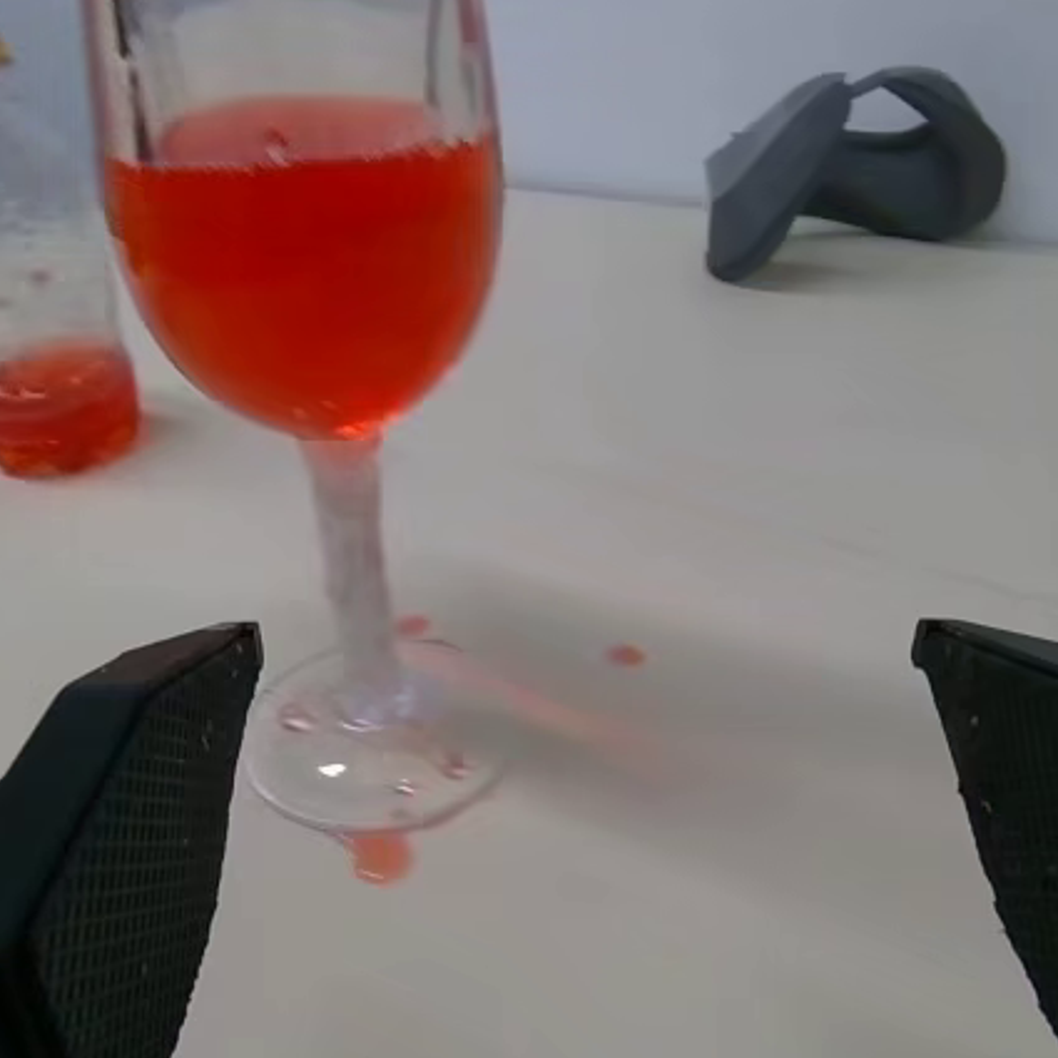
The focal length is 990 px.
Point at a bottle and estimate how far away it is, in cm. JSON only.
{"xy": [1, 225], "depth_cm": 33.5}
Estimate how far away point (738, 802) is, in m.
0.23
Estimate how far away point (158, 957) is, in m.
0.07
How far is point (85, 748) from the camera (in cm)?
6.9
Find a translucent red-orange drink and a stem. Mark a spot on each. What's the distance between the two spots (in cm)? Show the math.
Translucent red-orange drink: at (299, 309), depth ~ 15.8 cm
Stem: at (344, 466), depth ~ 19.5 cm
Gap across the image ~ 2.2 cm
Depth gap = 19.5 - 15.8 = 3.7 cm
Distance = sqrt(gap across the image**2 + depth gap**2) = sqrt(2.2**2 + 3.7**2) = 4.3 cm
